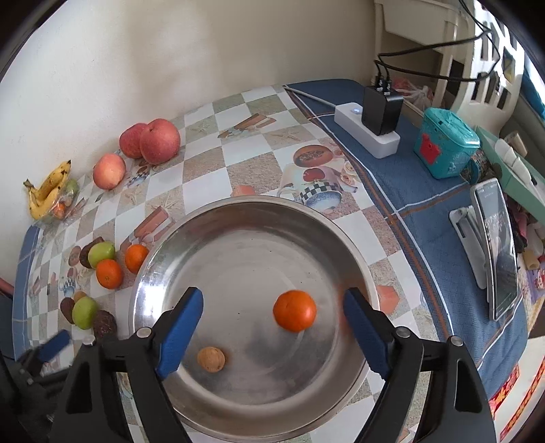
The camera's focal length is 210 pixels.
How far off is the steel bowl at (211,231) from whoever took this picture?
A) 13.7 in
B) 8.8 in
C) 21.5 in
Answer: B) 8.8 in
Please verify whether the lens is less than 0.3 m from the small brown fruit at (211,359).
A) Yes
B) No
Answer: A) Yes
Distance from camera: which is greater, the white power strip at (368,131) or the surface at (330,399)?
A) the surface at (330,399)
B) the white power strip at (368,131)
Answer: B) the white power strip at (368,131)
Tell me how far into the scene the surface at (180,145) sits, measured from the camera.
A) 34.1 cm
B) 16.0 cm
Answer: A) 34.1 cm
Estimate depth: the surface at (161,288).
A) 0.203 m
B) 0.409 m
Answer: A) 0.203 m
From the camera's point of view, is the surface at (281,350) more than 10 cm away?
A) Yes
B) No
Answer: A) Yes
